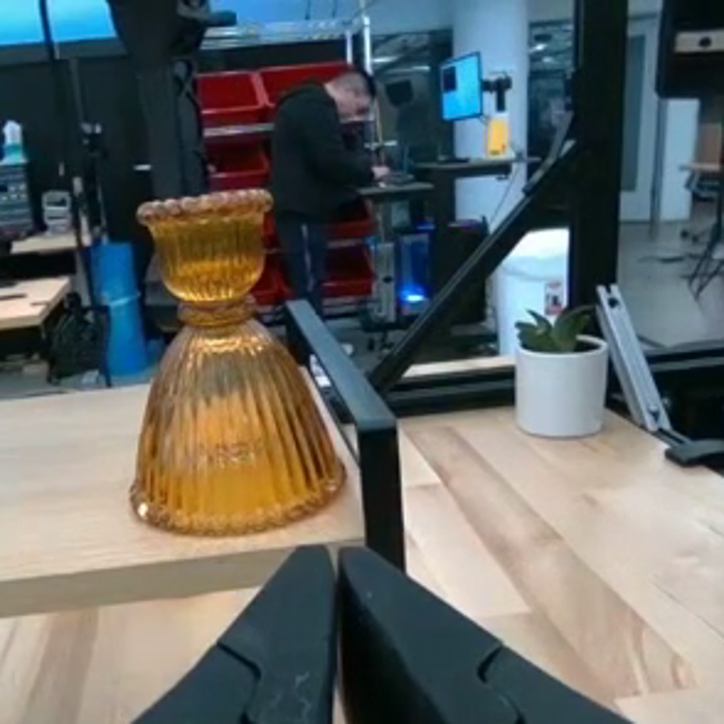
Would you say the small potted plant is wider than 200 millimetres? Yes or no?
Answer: No
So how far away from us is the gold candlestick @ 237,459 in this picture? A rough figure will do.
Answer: 224 millimetres
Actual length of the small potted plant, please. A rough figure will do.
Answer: 108 millimetres
